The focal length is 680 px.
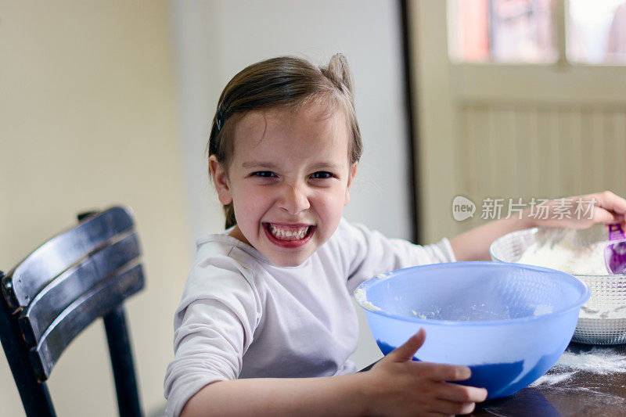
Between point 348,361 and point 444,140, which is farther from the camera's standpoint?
point 444,140

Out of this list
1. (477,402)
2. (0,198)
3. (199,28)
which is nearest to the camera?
(477,402)

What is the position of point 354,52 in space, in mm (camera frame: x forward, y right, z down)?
(1835, 114, -423)

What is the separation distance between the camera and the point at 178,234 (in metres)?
1.99

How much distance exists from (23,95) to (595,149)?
1.44 metres

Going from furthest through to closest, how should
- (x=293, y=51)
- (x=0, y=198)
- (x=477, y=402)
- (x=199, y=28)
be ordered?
(x=199, y=28)
(x=0, y=198)
(x=293, y=51)
(x=477, y=402)

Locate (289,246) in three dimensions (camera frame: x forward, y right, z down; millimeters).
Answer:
(755, -26, 43)

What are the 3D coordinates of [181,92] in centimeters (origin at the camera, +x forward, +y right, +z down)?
(197, -38, -34)

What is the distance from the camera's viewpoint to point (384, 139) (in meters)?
2.00

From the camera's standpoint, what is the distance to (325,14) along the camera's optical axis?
175 cm

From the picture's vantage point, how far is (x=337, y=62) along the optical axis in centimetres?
80

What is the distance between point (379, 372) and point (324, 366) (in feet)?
0.86

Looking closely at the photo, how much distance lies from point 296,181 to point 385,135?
4.30 feet

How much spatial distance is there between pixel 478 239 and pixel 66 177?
1106 mm

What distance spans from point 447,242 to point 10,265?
1.08m

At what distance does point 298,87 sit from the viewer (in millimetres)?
740

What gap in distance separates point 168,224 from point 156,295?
20cm

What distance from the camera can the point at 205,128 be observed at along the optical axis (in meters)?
1.97

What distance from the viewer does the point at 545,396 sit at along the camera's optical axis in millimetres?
631

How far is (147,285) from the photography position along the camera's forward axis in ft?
6.20

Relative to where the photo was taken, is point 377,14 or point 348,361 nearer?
point 348,361

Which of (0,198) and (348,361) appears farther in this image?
(0,198)

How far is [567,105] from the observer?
1810 mm
